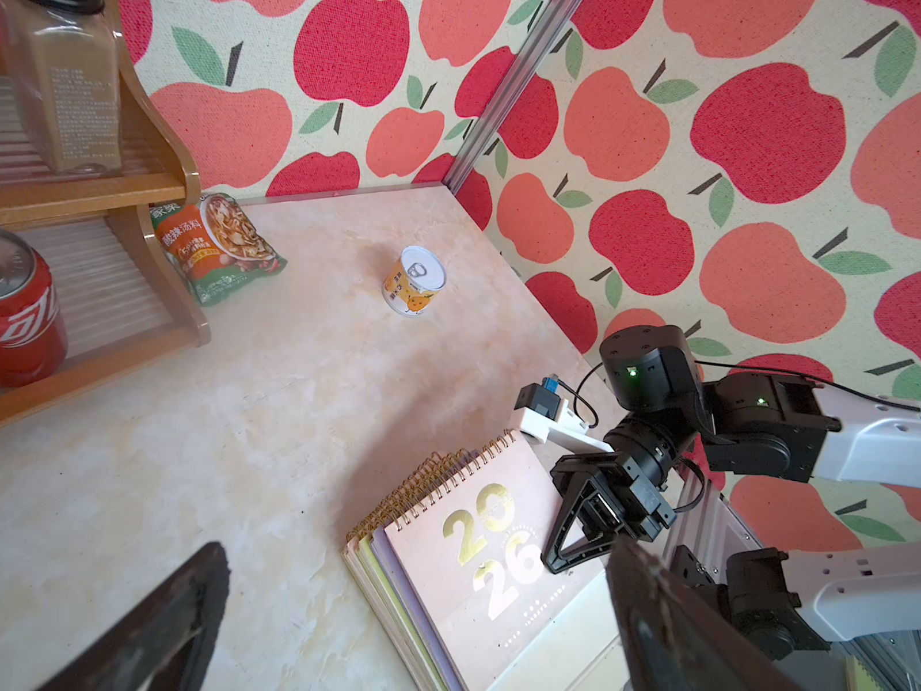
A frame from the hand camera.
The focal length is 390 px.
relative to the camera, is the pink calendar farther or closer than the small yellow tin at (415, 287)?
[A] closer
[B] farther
A
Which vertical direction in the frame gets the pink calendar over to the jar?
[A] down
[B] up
B
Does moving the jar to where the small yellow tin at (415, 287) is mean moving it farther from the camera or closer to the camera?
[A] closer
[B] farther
B
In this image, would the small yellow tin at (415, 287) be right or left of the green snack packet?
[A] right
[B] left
A
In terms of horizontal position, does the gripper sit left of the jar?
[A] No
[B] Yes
A
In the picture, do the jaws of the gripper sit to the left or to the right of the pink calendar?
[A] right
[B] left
B
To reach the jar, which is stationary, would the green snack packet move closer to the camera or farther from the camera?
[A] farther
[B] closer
B
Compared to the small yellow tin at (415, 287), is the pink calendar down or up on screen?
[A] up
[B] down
B
